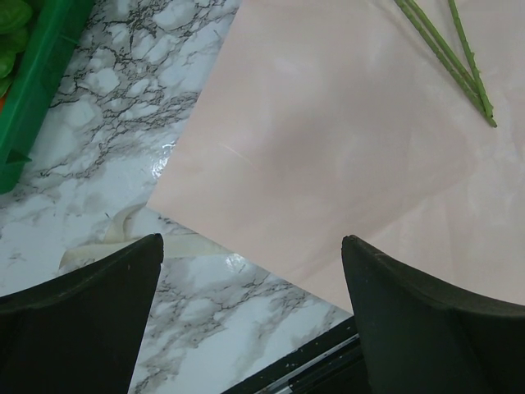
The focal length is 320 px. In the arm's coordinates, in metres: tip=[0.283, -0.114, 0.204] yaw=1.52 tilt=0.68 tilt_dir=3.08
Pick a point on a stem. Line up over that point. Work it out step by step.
Stem: at (469, 53)
Going straight down, the gripper lands at: (257, 184)
Gap right in the image ≈ 0.202 m
Gap up in the image ≈ 0.124 m
Image right, in the arm's axes = (cos(yaw), sin(yaw)) = (cos(1.52), sin(1.52)) = (0.051, 0.999)
Image up, in the arm's axes = (-sin(yaw), cos(yaw)) = (-0.999, 0.051)
Move = gap right · image right + gap up · image up = 0.202 · (0.051, 0.999) + 0.124 · (-0.999, 0.051) = (-0.114, 0.208) m
New position = tip + move = (0.283, -0.114) + (-0.114, 0.208) = (0.169, 0.094) m
Distance to move = √((-0.114)² + 0.208²) = 0.237 m
Lined up before the move (within 0.02 m)? 0.237 ≥ 0.02, so no
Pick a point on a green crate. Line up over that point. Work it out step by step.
Green crate: at (57, 28)
Going straight down, the gripper lands at: (257, 184)
Gap right in the image ≈ -0.155 m
Gap up in the image ≈ 0.133 m
Image right, in the arm's axes = (cos(yaw), sin(yaw)) = (cos(1.52), sin(1.52)) = (0.051, 0.999)
Image up, in the arm's axes = (-sin(yaw), cos(yaw)) = (-0.999, 0.051)
Move = gap right · image right + gap up · image up = -0.155 · (0.051, 0.999) + 0.133 · (-0.999, 0.051) = (-0.141, -0.148) m
New position = tip + move = (0.283, -0.114) + (-0.141, -0.148) = (0.142, -0.262) m
Distance to move = √((-0.141)² + (-0.148)²) = 0.204 m
Lined up before the move (within 0.02 m)? 0.204 ≥ 0.02, so no
